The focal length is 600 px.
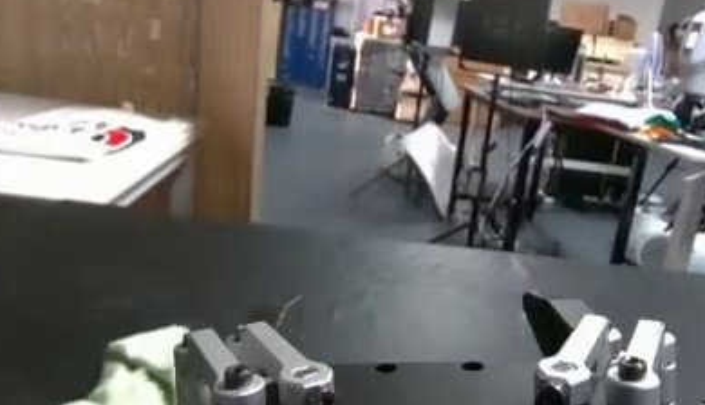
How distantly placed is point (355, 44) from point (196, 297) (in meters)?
6.226

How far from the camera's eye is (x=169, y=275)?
53.4 centimetres

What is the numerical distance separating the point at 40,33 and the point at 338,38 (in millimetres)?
5339

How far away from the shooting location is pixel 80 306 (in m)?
0.468

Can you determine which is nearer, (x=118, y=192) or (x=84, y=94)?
(x=118, y=192)

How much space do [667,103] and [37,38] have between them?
2724 millimetres

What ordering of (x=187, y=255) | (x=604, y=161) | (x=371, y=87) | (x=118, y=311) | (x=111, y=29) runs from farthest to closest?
(x=371, y=87), (x=604, y=161), (x=111, y=29), (x=187, y=255), (x=118, y=311)

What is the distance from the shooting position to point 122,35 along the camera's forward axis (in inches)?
54.31

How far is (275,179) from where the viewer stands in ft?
12.021

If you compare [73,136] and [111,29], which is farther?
[111,29]

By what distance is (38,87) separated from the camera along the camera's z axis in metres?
1.380

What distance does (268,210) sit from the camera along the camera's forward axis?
314.9 cm

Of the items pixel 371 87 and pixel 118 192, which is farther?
pixel 371 87

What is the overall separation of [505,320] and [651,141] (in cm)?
136.7

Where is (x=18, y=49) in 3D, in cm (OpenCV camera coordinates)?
(-74.1, -34.2, 134.9)

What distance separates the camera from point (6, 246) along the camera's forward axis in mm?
552

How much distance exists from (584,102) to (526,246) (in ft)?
2.573

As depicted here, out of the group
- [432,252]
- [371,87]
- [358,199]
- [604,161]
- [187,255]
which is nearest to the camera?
[187,255]

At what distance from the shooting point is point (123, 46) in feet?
4.558

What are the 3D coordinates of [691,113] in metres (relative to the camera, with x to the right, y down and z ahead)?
(1.530, -0.401, 2.548)

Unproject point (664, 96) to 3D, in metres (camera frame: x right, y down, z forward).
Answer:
(1.581, -0.533, 2.868)

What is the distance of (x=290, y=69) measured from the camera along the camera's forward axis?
6.847 metres

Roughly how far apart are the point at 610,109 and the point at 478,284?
1.659 m
